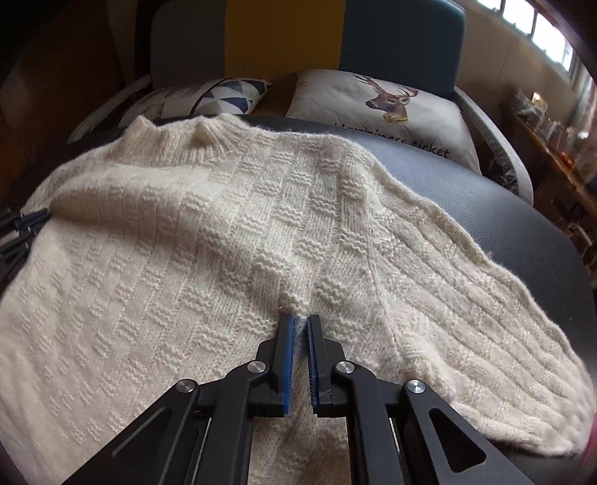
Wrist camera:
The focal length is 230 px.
Camera distance of the surface at (294, 62)?
[1] 0.500m
[2] 0.705m
Answer: [1]
Need depth of the surface at (468, 183) from the camera.
[1] 0.384m
[2] 0.188m
Answer: [2]
Quick one: depth of the surface at (383, 232)?
[1] 0.290m
[2] 0.145m
[3] 0.580m
Answer: [2]
Let me know how far beyond the surface at (159, 340) the surface at (279, 177) sits along the viewing direction.
[1] 0.054m
[2] 0.014m
[3] 0.027m
Answer: [1]
does the surface at (242, 173) exceed 0.21m in distance from the camera
[1] No
[2] Yes
Answer: [1]
